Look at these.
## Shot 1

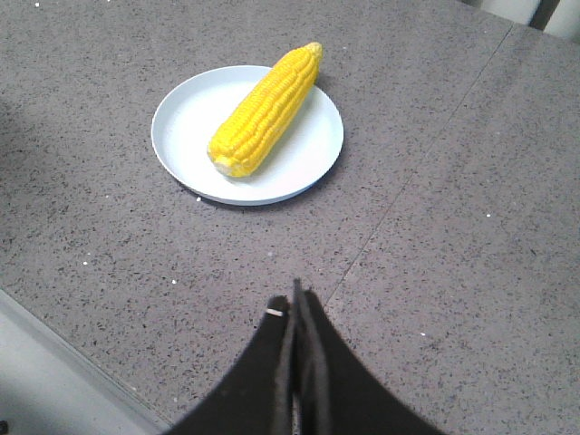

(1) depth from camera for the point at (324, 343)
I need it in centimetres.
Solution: Close to 8.7 cm.
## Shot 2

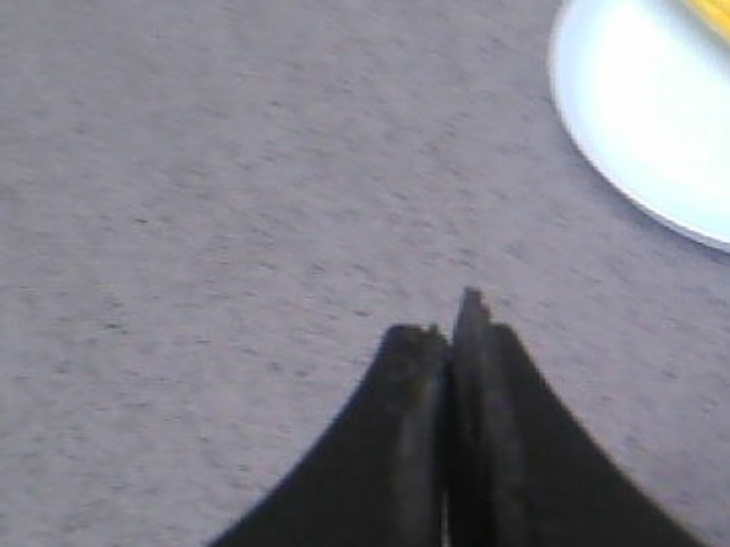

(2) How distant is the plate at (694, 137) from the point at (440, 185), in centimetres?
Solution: Close to 10.3 cm.
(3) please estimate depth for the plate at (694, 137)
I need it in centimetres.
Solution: Its depth is about 37.2 cm.
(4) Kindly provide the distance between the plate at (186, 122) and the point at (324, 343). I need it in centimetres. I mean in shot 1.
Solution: About 39.9 cm apart.
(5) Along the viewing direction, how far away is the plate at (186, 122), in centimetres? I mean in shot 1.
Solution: Roughly 45.4 cm from the viewpoint.
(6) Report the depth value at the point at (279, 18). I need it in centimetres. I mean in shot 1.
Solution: Maybe 58.4 cm.
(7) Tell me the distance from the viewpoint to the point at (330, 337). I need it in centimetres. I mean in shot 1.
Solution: Maybe 9.0 cm.
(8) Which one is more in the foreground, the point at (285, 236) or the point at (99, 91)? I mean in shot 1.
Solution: The point at (285, 236) is the nearer one.
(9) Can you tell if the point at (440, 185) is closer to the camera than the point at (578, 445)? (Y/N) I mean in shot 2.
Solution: N
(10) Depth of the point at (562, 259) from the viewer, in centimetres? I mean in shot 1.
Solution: Somewhere near 38.7 cm.
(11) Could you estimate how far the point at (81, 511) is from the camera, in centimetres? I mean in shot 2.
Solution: It's about 35.7 cm away.
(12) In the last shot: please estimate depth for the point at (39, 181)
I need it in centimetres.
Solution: 45.0 cm, roughly.
